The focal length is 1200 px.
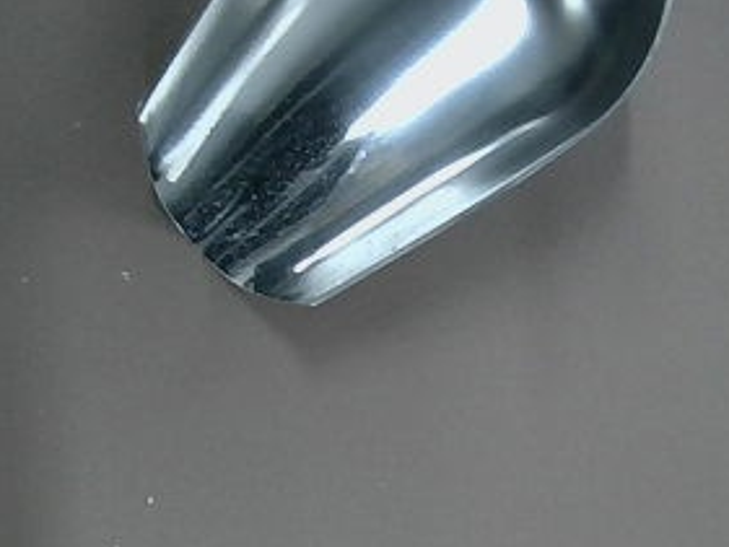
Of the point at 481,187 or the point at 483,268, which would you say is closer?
the point at 481,187

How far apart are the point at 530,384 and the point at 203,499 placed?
9.8 cm

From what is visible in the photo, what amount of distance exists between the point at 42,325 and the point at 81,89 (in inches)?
2.58

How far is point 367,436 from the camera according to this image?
335mm

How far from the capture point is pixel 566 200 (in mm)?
343

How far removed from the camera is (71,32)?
336mm

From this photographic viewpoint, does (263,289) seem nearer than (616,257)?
Yes

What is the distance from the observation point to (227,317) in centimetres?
33.4

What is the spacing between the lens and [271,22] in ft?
1.035

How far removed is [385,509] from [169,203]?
103mm

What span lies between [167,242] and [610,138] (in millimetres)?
128

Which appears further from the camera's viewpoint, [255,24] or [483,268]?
[483,268]

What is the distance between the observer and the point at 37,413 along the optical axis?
1.079 feet

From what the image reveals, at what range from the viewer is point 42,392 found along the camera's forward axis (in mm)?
329

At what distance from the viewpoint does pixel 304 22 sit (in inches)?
12.45

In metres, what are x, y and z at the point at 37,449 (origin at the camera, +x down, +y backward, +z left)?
(0.049, -0.328, 0.091)

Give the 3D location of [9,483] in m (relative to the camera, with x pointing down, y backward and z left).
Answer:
(0.058, -0.327, 0.098)

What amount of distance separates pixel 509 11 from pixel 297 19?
2.18 inches

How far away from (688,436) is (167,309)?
152 millimetres

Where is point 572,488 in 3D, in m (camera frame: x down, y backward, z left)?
(0.061, -0.339, -0.059)

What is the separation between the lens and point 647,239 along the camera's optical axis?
34.4cm
